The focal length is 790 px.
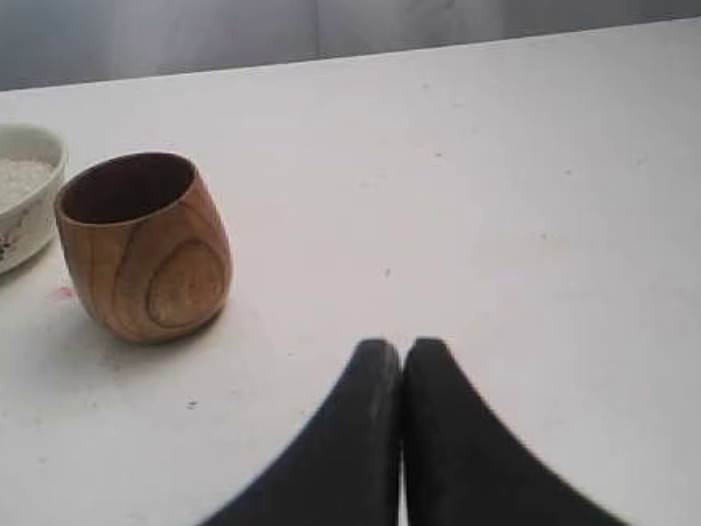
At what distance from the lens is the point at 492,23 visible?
0.82 meters

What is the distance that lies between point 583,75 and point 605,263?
0.23 meters

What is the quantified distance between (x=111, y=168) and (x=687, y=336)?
0.948ft

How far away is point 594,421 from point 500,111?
0.953ft

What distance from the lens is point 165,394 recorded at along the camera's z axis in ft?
1.23

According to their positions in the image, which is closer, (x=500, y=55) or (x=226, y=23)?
(x=500, y=55)

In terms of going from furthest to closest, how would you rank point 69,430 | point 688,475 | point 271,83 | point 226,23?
point 226,23 → point 271,83 → point 69,430 → point 688,475

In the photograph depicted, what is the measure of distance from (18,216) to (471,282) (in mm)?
244

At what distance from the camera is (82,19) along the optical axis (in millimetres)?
865

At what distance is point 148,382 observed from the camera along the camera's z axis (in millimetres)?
381

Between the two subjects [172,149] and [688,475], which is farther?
[172,149]

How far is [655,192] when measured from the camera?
0.46m

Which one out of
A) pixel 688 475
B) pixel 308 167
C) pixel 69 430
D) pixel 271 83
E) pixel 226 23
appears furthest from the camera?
pixel 226 23

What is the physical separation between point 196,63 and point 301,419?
0.62m

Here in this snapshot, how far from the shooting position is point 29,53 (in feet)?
2.91

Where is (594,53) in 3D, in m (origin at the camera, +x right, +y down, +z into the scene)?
(0.198, -0.170, 0.624)

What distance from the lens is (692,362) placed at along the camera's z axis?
0.35 m

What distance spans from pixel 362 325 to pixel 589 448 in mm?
126

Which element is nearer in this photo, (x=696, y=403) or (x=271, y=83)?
(x=696, y=403)

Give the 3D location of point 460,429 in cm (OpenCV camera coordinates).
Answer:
(1.3, 2.0, 9.4)

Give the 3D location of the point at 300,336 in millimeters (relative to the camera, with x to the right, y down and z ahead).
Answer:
(-25, 36, 394)

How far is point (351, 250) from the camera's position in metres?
0.45

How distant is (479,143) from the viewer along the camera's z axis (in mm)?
528
